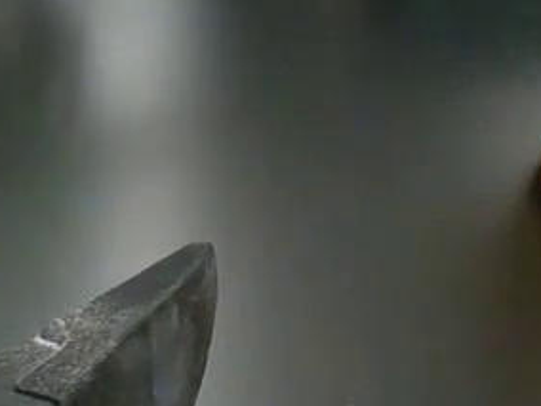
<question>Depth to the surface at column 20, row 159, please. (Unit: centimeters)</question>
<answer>32.4 cm.</answer>
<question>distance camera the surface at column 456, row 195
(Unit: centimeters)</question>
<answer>32.4 cm.</answer>
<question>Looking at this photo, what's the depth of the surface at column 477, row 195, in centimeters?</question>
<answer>32.4 cm.</answer>
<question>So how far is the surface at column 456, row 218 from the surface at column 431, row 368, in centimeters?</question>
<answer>8.3 cm.</answer>
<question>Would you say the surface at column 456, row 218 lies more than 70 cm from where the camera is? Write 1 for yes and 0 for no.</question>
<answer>0</answer>
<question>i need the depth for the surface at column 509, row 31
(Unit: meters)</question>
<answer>0.403 m.</answer>
